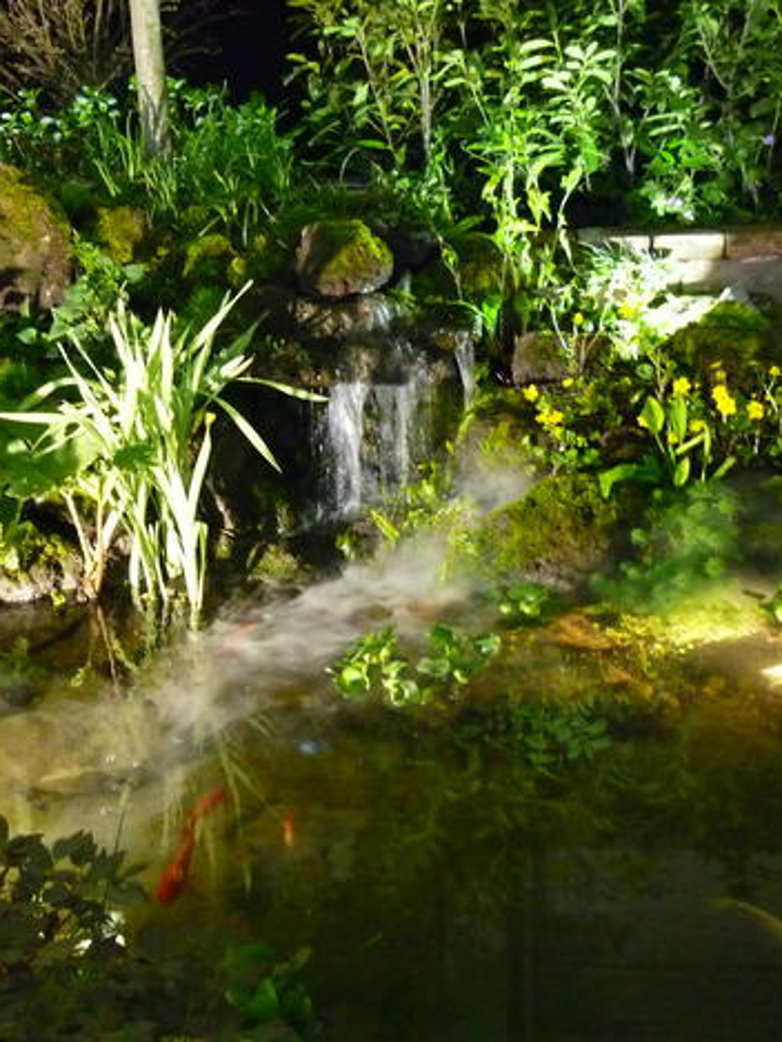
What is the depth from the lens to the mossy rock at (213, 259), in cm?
400.8
